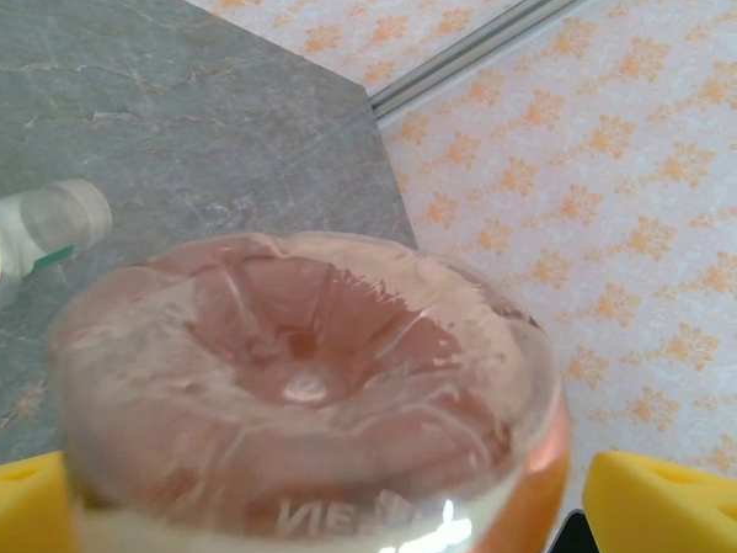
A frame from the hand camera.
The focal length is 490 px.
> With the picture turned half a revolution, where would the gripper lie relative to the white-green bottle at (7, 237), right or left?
left
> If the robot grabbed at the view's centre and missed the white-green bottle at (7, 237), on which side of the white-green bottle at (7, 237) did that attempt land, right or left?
right
